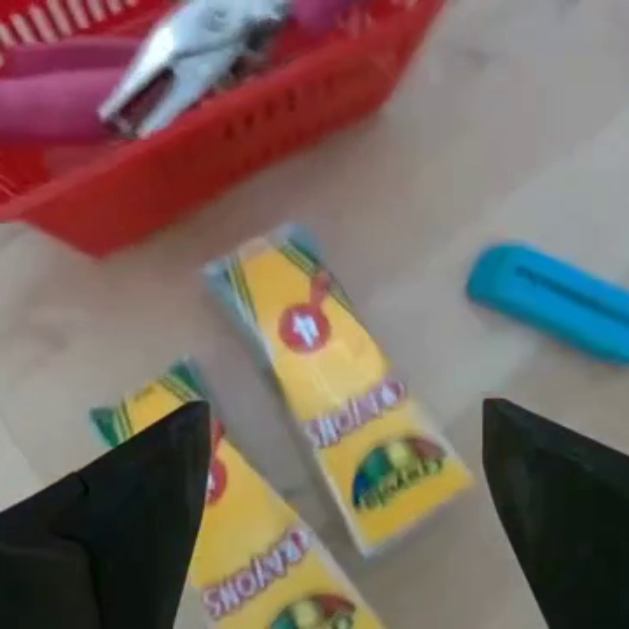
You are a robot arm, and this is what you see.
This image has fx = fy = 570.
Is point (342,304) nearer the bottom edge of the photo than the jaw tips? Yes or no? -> No.
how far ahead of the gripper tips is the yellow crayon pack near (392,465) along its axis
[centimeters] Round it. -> Still 3 cm.
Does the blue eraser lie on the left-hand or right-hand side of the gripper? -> Right, I think.
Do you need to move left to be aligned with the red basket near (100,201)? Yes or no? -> yes
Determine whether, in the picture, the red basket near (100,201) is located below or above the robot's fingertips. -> In the picture, the red basket near (100,201) is above the robot's fingertips.
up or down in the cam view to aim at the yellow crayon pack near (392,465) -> Camera frame says down.
